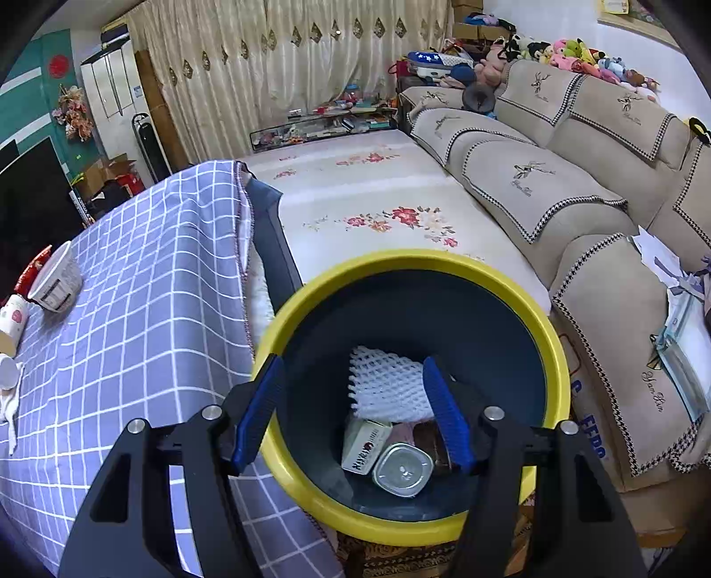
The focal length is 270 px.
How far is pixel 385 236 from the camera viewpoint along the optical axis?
1.027 meters

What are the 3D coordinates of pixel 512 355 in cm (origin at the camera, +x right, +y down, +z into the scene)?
(13.9, 5.6, 20.6)

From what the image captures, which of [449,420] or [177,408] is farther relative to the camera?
[177,408]

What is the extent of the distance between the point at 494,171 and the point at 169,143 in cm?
260.8

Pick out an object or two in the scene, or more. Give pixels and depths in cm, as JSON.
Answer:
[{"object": "foil-lidded tub", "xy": [402, 468], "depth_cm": 21.1}, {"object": "yellow-rimmed bin", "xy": [521, 296], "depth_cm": 19.5}, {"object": "small carton", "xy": [366, 447], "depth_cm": 25.4}]

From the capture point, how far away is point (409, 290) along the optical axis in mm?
256

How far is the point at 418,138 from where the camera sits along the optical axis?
61.95 inches

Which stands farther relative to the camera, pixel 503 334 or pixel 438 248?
pixel 438 248

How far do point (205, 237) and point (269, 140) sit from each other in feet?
7.499

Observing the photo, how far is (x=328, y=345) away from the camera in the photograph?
0.257m

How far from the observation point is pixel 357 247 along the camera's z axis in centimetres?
100.1

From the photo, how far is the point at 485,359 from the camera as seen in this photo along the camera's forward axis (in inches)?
9.42

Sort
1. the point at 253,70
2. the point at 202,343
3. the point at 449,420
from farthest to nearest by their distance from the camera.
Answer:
the point at 253,70, the point at 202,343, the point at 449,420

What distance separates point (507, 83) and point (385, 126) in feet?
3.538

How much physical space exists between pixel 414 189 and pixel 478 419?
4.338 feet

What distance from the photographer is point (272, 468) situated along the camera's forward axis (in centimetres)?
13.4

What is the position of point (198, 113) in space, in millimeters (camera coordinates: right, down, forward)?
(-1484, -1703, 1886)

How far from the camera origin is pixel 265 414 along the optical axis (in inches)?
3.44
